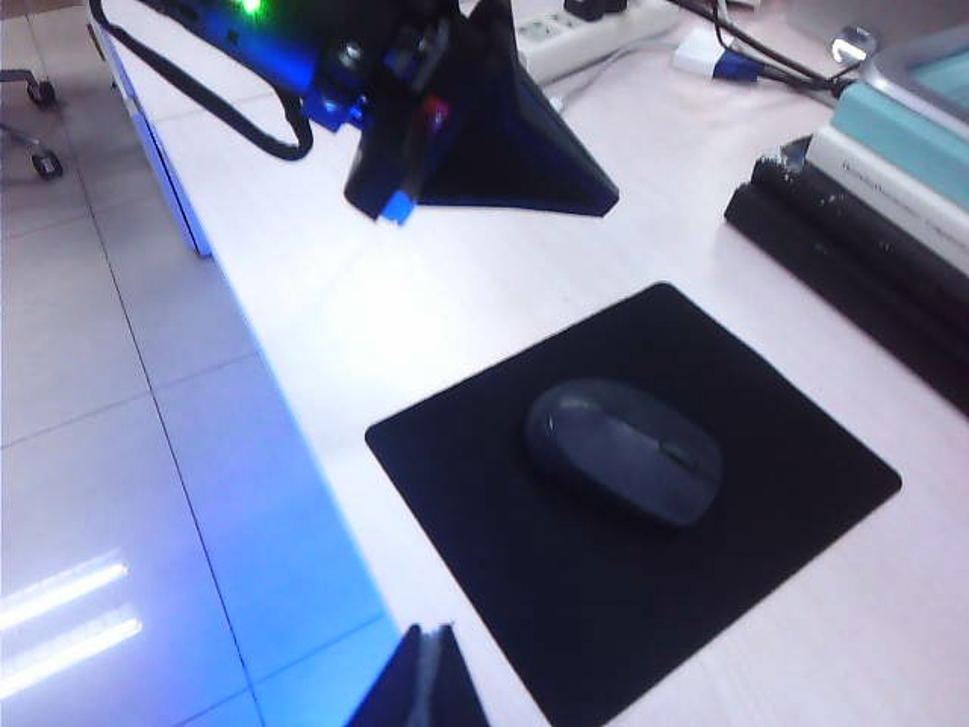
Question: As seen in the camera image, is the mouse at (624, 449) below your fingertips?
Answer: No

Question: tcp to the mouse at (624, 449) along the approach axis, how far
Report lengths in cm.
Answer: 19.6 cm

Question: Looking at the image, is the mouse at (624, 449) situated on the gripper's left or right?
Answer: Right

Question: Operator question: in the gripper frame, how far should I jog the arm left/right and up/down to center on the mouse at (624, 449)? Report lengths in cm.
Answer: 6.7 cm to the right, 12.4 cm down

